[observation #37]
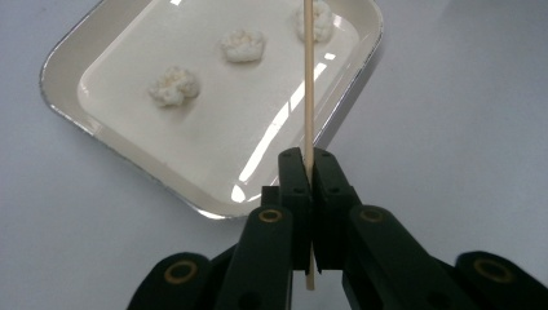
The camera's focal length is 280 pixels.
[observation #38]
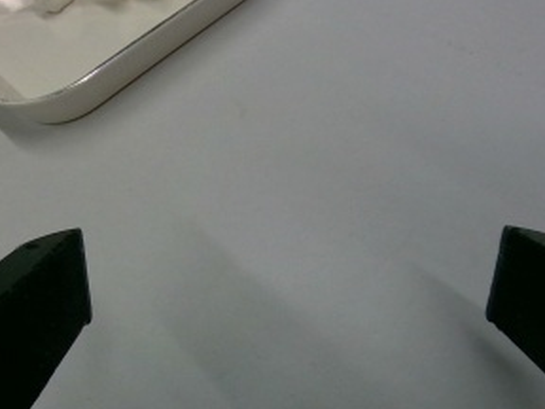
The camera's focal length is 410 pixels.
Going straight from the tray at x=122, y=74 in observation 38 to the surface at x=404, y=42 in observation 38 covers 11.5 cm.
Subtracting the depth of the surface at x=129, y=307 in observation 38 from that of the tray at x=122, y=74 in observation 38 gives 4.7 cm.
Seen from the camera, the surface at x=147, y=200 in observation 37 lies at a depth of 14.6 cm.
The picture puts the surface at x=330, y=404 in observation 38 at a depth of 9.9 cm.
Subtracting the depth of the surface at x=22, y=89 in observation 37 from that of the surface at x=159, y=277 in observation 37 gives -11.4 cm.
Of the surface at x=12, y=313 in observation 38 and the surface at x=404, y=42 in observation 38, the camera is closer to the surface at x=12, y=313 in observation 38.
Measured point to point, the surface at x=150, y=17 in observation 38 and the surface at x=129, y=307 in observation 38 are 14.6 cm apart.
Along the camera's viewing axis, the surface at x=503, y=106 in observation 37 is 15.5 cm out.
